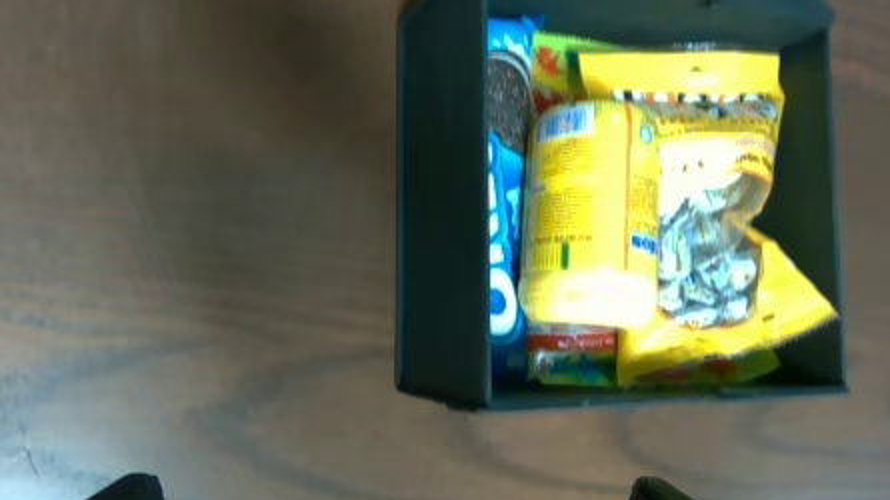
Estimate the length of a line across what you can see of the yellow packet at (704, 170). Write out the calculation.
Actual span ~ 15.0 cm
Edge pixels: (690, 53), (728, 356)
Apparent span = sqrt((728 - 690)**2 + (356 - 53)**2) = 305 px
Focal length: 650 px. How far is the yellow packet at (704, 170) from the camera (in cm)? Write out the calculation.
Distance from the camera = focal length * actual span / apparent span = 650 * 15.0 / 305 = 32.0 cm
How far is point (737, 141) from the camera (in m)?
0.308
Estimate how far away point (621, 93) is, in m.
0.313
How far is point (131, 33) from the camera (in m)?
0.276
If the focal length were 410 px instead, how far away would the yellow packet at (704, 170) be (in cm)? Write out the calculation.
Distance from the camera = focal length * actual span / apparent span = 410 * 15.0 / 305 = 20.2 cm
